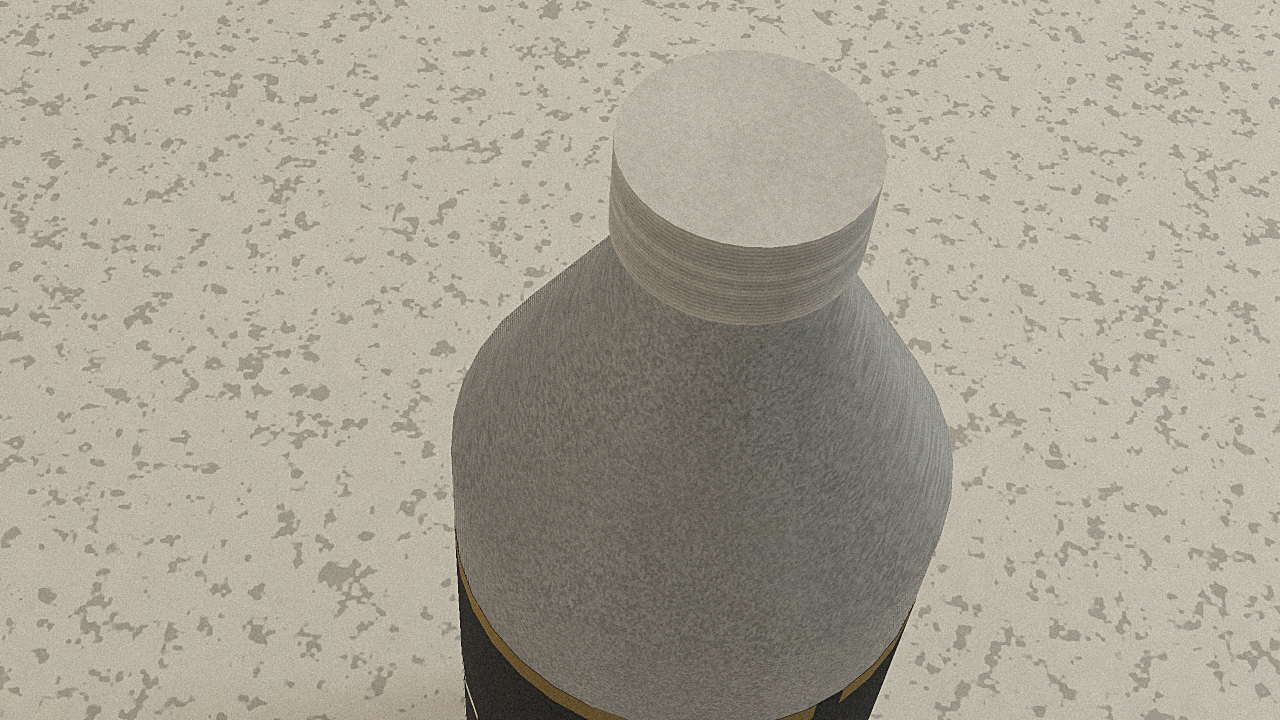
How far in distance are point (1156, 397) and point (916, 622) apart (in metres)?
0.091

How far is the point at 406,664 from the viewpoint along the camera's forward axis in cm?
34.3

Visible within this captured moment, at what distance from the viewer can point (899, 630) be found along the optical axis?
22.8cm

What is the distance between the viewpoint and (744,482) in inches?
7.61

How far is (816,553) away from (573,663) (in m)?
0.036

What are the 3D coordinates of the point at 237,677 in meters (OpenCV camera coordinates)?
(-0.083, 0.066, 0.339)

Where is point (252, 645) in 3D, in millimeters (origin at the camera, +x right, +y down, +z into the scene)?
(-81, 60, 343)

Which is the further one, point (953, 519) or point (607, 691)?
point (953, 519)

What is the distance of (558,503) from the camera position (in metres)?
0.202

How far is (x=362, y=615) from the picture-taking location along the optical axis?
0.349 meters

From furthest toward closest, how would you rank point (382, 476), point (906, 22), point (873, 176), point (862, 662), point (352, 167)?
point (906, 22) → point (352, 167) → point (382, 476) → point (862, 662) → point (873, 176)

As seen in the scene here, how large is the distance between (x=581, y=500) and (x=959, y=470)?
0.199 meters

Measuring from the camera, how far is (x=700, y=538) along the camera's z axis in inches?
7.72

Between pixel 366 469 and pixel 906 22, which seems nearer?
pixel 366 469

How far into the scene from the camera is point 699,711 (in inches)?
8.41

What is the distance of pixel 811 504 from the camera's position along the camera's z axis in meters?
0.197
